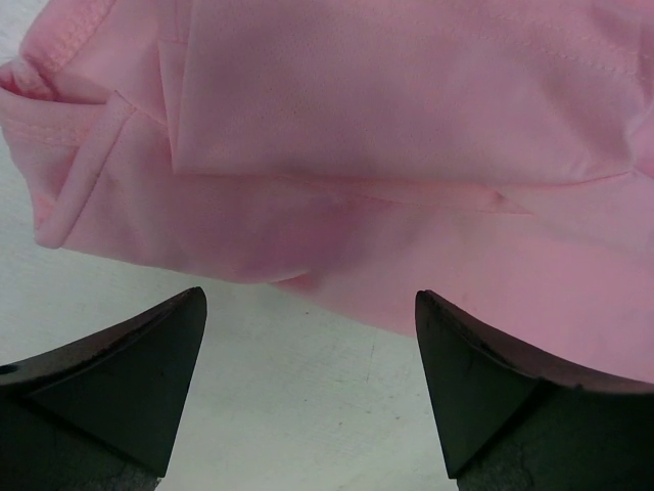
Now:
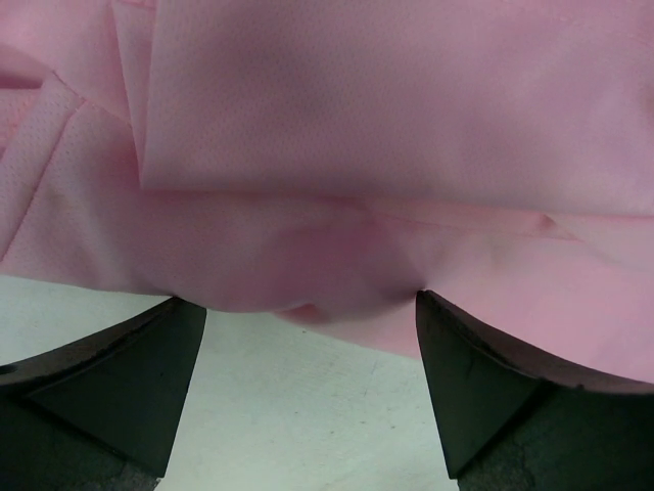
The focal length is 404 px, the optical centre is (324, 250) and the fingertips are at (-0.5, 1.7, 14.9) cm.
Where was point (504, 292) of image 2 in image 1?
[474, 267]
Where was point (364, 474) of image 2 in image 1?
[375, 474]
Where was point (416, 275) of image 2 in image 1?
[396, 251]
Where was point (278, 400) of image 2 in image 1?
[288, 386]
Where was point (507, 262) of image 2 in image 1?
[471, 237]
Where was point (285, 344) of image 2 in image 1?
[291, 324]
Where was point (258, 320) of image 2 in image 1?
[265, 300]
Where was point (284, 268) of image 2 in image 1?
[284, 243]
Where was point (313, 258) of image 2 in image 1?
[308, 235]
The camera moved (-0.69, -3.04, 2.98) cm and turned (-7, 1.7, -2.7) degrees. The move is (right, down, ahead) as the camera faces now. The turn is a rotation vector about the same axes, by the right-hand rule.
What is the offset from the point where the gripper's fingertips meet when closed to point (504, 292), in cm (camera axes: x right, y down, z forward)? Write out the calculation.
Same point in image 1: (474, 267)
Lens distortion: small
With the camera's turn undone = (474, 267) rotated by (7, -1.7, 2.7) degrees = (461, 224)
Shift in y = 224 - 292 = -68 px
Pixels from centre = 224 - 250 = -26 px
Depth = (focal length * move down - pixels from centre * move ahead) / shift = (404 * (-3.04) - (-26) * 2.98) / (-68) = (-1228.16 - (-77.48)) / (-68) = -1150.68 / (-68) = 16.9 cm
Right of the camera = (x - centre x) * depth / focal length = (504 - 324) * 16.9 / 404 = 7.5 cm
Down from the camera = (y - centre y) * depth / focal length = (292 - 250) * 16.9 / 404 = 1.8 cm
From the fingertips = (right, down, depth) - fingertips = (7.5, 1.8, 16.9) - (-0.5, 1.7, 14.9) = (8.0, 0.1, 2.0) cm
Between the fingers? no
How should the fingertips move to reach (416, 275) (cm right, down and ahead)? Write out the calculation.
Same point in image 1: (396, 251)
Lens distortion: small
With the camera's turn undone = (396, 251) rotated by (7, -1.7, 2.7) degrees = (385, 205)
Shift in y = 205 - 275 = -70 px
Pixels from centre = 205 - 250 = -45 px
Depth = (focal length * move down - pixels from centre * move ahead) / shift = (404 * (-3.04) - (-45) * 2.98) / (-70) = (-1228.16 - (-134.1)) / (-70) = -1094.06 / (-70) = 15.6 cm
Right of the camera = (x - centre x) * depth / focal length = (416 - 324) * 15.6 / 404 = 3.6 cm
Down from the camera = (y - centre y) * depth / focal length = (275 - 250) * 15.6 / 404 = 1.0 cm
From the fingertips = (right, down, depth) - fingertips = (3.6, 1.0, 15.6) - (-0.5, 1.7, 14.9) = (4.1, -0.7, 0.7) cm
Between the fingers? maybe
